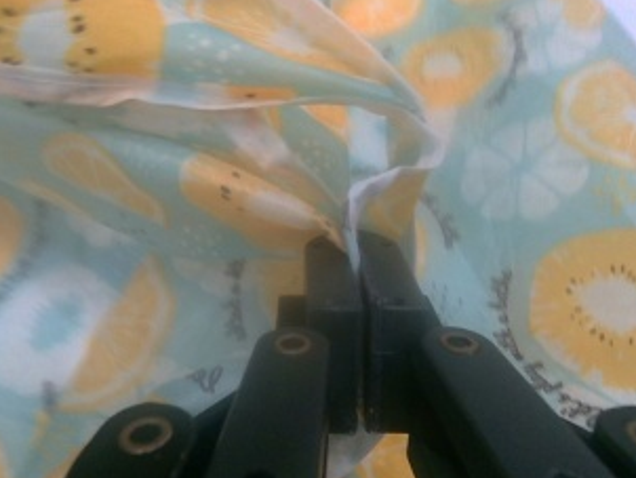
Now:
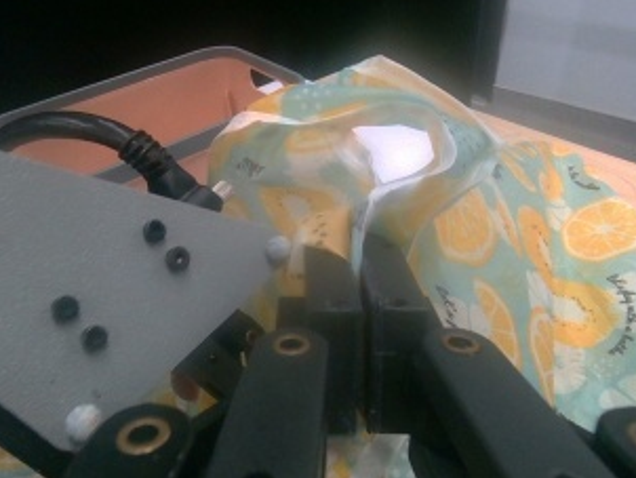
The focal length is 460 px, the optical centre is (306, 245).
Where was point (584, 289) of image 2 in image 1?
[466, 32]
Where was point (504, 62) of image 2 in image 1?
out of view
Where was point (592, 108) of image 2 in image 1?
out of view
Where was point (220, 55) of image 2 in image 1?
out of view
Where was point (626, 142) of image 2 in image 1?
out of view
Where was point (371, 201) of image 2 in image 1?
moved
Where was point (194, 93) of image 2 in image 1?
out of view
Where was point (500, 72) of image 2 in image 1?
out of view
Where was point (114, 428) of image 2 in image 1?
on the gripper
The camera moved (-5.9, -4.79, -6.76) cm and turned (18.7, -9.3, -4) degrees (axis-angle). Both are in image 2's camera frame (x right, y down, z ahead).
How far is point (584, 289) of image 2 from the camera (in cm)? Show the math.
In image 1: (466, 32)
Lens distortion: small
Corrected for the turn = (466, 32) rotated by (-18.7, 9.3, 4) degrees = (547, 201)
Parallax in y = 201 - 289 = -88 px
Pixels from centre = 201 - 245 = -44 px
Depth = (focal length × move down - pixels from centre × move ahead) / parallax = (460 × (-4.79) - (-44) × (-6.76)) / (-88) = (-2203.4 - 297.44) / (-88) = -2500.84 / (-88) = 28.4 cm
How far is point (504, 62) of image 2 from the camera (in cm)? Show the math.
In image 1: out of view, so can't triangulate
Depth ≈ 173.5 cm
